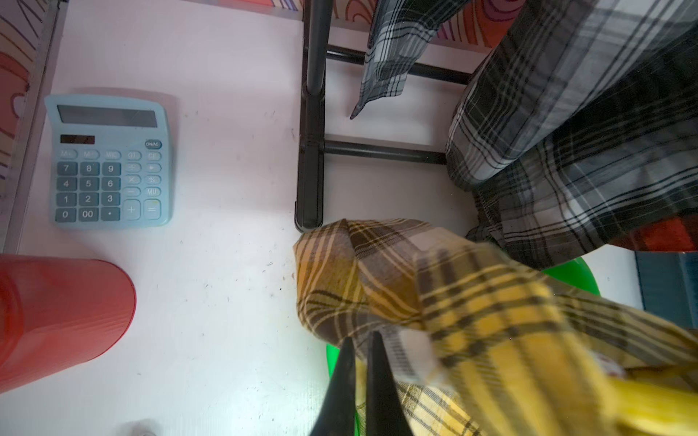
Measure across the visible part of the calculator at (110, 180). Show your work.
Physical size ≈ 14.6 cm
Edges: (107, 96), (112, 227)
Size in the image = sqrt((112 - 107)^2 + (227 - 96)^2) = 131 px
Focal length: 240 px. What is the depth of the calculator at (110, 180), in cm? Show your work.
Depth = focal length * physical size / size in the image = 240 * 14.6 / 131 = 26.7 cm
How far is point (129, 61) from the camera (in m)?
0.347
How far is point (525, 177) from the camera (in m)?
0.291
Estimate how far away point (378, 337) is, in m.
0.093
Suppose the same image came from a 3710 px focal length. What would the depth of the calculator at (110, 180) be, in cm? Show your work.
Depth = focal length * physical size / size in the image = 3710 * 14.6 / 131 = 413.5 cm
